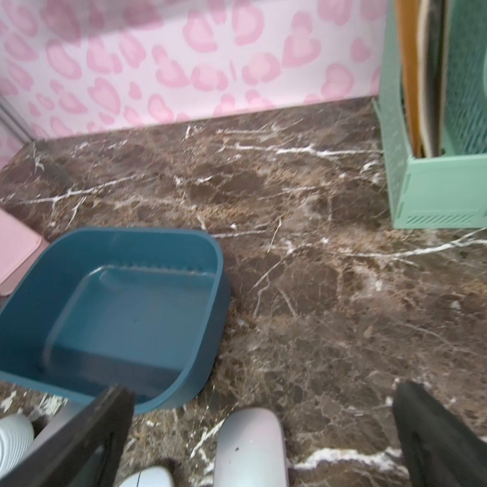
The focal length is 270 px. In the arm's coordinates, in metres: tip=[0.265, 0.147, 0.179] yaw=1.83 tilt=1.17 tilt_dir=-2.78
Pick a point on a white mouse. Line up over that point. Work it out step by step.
White mouse: at (249, 443)
Spot straight below the gripper: (309, 449)
Gap right in the image: about -0.045 m
Gap up in the image: about 0.002 m
Image right, in the arm's axes = (cos(yaw), sin(yaw)) = (cos(1.83), sin(1.83)) = (-0.256, 0.967)
Image up, in the arm's axes = (-sin(yaw), cos(yaw)) = (-0.967, -0.256)
Move = gap right * image right + gap up * image up = -0.045 * (-0.256, 0.967) + 0.002 * (-0.967, -0.256) = (0.010, -0.044) m
Goal = tip + move = (0.265, 0.147) + (0.010, -0.044) = (0.275, 0.103) m
Distance to move = sqrt(0.010^2 + (-0.044)^2) = 0.045 m
Lined up before the move (within 0.02 m)? 0.045 >= 0.02, so no
